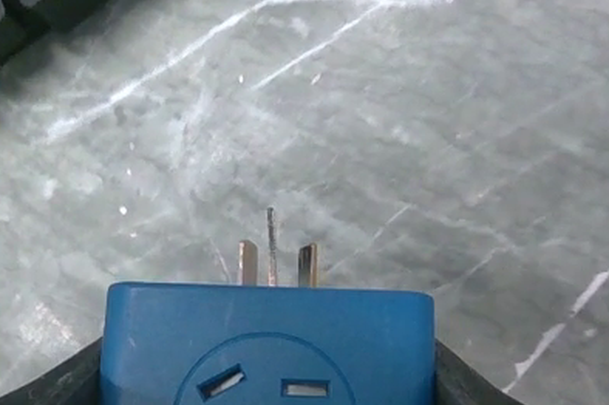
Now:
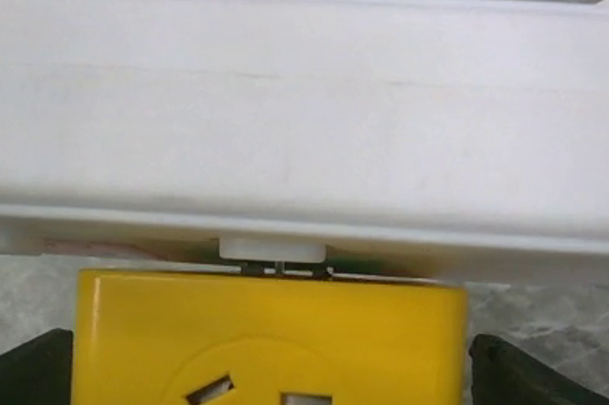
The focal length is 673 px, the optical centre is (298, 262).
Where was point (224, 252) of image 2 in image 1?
moved
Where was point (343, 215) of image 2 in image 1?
out of view
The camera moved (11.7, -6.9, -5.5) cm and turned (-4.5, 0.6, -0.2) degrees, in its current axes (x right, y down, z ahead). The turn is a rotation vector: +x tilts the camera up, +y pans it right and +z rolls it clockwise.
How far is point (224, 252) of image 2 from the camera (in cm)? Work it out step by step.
In image 1: it moved, so can't triangulate
Estimated depth ~ 8.7 cm
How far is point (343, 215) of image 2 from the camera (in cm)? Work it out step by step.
In image 1: out of view, so can't triangulate
Estimated depth ~ 7.7 cm
